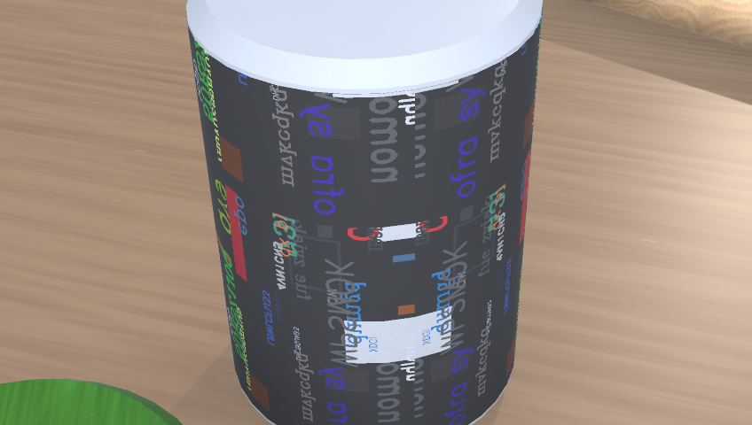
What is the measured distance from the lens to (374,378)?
252 millimetres

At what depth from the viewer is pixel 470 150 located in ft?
0.727

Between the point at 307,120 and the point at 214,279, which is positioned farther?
the point at 214,279

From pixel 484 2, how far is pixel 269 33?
43 mm

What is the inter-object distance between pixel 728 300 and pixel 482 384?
0.087 m

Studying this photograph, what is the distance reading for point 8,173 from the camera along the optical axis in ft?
1.211

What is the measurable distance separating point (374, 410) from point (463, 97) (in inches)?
3.28

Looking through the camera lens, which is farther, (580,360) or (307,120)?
(580,360)

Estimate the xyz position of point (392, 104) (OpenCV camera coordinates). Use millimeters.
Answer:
(3, -20, 208)

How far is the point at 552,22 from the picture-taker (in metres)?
0.443

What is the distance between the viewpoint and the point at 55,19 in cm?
45.3

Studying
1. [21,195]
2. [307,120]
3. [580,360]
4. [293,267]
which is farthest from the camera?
[21,195]

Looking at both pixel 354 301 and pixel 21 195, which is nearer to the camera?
pixel 354 301

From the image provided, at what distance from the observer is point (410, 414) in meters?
0.261

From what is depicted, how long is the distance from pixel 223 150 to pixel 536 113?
18.3 centimetres

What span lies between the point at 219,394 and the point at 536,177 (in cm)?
13.1

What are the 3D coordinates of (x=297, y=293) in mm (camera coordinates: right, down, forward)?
(-17, 17, 241)

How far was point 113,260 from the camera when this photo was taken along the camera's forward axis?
1.093ft

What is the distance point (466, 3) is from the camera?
8.77 inches

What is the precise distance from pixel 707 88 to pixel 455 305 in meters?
0.198

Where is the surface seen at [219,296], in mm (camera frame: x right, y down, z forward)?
(-45, 24, 320)

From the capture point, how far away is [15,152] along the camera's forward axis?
0.379m

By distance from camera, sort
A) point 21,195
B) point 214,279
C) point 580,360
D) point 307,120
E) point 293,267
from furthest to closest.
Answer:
point 21,195 > point 214,279 > point 580,360 > point 293,267 > point 307,120
